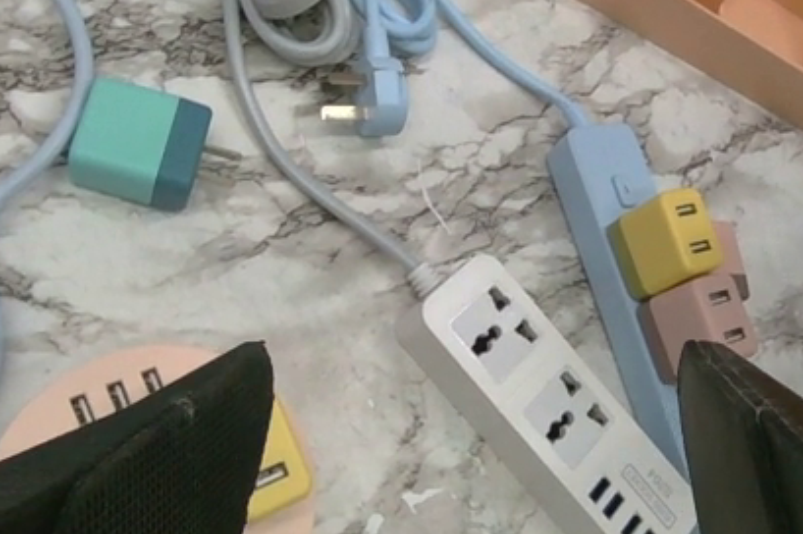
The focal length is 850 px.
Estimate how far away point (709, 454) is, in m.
0.129
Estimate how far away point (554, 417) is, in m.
0.369
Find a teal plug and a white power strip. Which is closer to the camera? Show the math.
Teal plug: at (142, 130), depth ≈ 32.9 cm
White power strip: at (481, 340), depth ≈ 36.9 cm
Compare the depths: 32.9 < 36.9
Closer to the camera: teal plug
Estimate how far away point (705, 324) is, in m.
0.372
